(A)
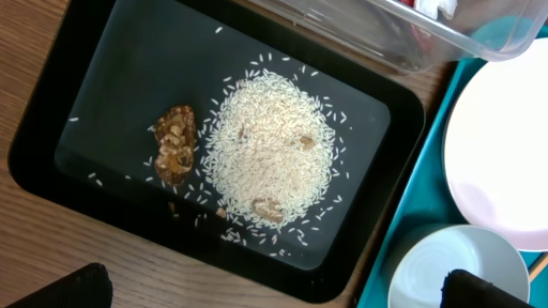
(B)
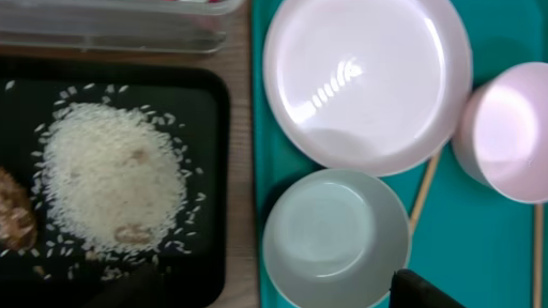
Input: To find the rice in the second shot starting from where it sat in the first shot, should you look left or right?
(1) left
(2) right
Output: 1
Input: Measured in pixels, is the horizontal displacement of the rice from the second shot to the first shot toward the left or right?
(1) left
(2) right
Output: 2
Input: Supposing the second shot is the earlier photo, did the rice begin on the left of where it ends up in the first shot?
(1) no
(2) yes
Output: 2
